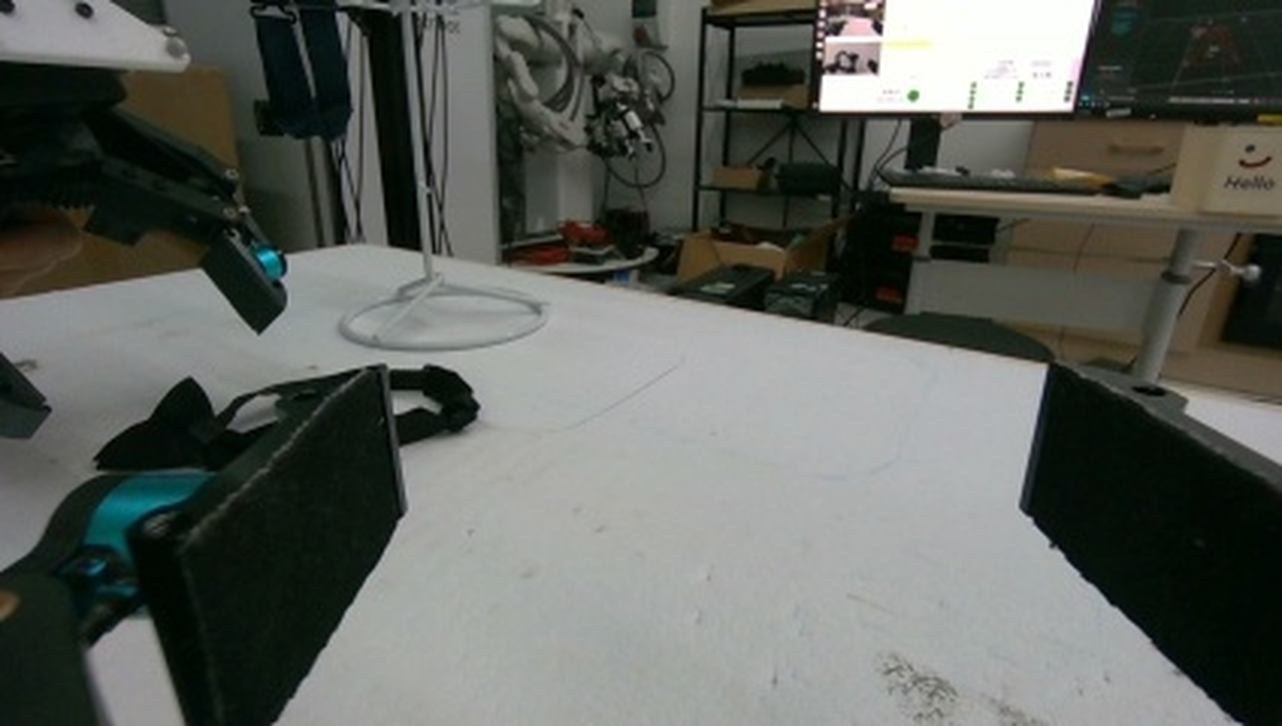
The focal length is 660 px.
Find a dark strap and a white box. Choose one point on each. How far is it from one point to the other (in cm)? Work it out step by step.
Dark strap: at (188, 437), depth ≈ 25.5 cm
White box: at (1226, 183), depth ≈ 114.3 cm
Offset across the image ≈ 124.8 cm
Depth offset = 114.3 - 25.5 = 88.8 cm
Total distance = sqrt(offset across the image^2 + depth offset^2) = sqrt(124.8^2 + 88.8^2) = 153.2 cm
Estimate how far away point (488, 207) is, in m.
2.203
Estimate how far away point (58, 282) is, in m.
1.473
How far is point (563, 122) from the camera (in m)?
2.855
